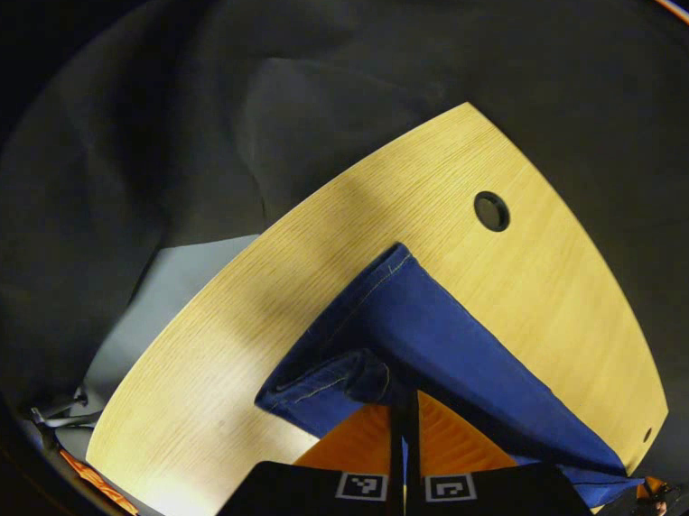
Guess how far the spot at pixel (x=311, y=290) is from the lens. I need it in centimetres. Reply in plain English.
25.3 centimeters.

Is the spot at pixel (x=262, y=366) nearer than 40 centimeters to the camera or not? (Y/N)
Y

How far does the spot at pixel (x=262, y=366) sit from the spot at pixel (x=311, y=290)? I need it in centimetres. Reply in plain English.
About 8.7 centimeters apart.

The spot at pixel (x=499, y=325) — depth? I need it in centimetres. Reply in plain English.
28.0 centimeters from the camera.

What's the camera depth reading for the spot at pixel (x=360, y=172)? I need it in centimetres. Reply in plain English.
It's roughly 29.7 centimeters from the lens.

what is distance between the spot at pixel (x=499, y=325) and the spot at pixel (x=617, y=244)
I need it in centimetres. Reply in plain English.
It's about 23.9 centimeters.

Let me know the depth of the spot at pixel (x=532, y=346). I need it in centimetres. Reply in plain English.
Approximately 28.1 centimeters.

